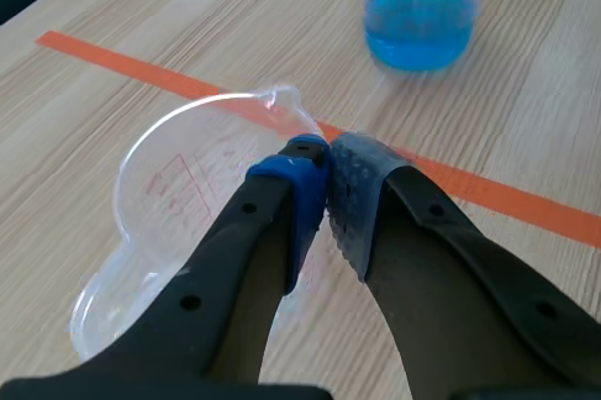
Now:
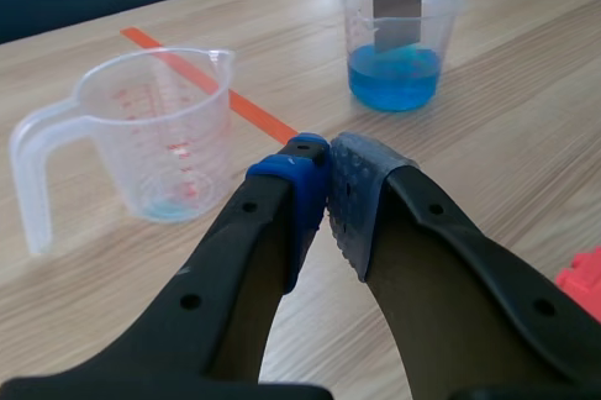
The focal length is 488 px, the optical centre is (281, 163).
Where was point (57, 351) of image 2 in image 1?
out of view
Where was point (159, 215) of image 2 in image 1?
hidden
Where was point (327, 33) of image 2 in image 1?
out of view
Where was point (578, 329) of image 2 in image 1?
on the gripper
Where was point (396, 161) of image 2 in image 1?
on the gripper
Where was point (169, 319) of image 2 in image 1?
on the gripper
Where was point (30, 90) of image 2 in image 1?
out of view
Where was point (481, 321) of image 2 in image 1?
on the gripper
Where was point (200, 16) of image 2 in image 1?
out of view
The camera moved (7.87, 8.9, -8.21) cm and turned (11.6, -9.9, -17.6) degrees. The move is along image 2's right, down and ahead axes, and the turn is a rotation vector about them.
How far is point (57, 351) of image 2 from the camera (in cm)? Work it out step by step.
Match in image 1: out of view, so can't triangulate
Estimated depth ~ 23.7 cm
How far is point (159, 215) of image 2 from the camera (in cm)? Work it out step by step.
Match in image 1: hidden, so can't triangulate
Estimated depth ~ 30.4 cm
